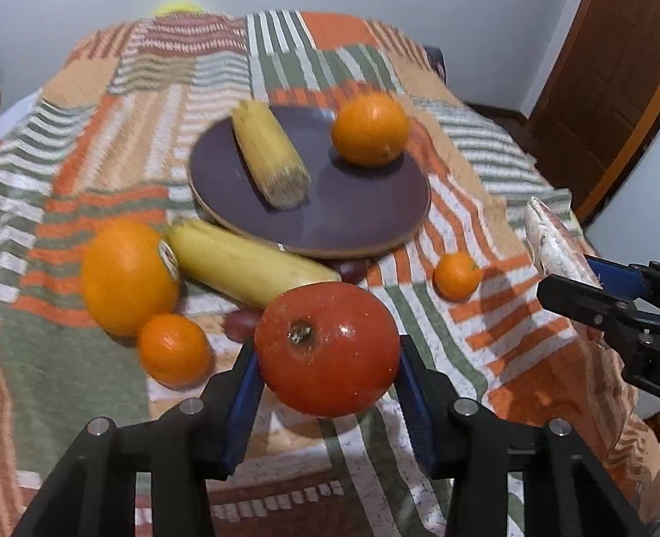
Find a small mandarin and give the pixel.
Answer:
(175, 350)

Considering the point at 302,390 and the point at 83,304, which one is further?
the point at 83,304

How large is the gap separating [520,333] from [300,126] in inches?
10.25

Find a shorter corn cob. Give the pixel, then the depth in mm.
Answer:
[270, 162], 213 mm

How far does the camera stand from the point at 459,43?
1322 millimetres

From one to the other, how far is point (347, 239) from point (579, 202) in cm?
197.8

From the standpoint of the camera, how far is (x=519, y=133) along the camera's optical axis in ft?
5.75

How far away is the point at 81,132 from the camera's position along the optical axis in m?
0.24

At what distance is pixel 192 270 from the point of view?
0.18m

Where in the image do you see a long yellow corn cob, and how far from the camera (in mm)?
(247, 263), 171 mm

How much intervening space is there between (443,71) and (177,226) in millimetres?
1513

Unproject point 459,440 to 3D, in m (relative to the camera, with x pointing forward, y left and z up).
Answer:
(0.066, -0.031, -0.041)

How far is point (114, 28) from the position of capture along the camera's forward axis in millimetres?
360

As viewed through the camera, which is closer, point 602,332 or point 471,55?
point 602,332

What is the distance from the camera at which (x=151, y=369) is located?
0.14m

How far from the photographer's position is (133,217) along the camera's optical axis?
0.669ft

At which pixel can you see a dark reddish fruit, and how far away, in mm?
[240, 324], 168 mm

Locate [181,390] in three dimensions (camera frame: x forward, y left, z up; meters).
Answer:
(0.149, 0.076, -0.063)

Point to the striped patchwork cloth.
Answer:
(37, 194)

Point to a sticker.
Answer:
(169, 258)

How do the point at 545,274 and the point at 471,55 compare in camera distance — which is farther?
the point at 471,55

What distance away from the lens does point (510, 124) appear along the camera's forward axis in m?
1.80

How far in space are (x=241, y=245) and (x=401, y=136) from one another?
16.5 centimetres
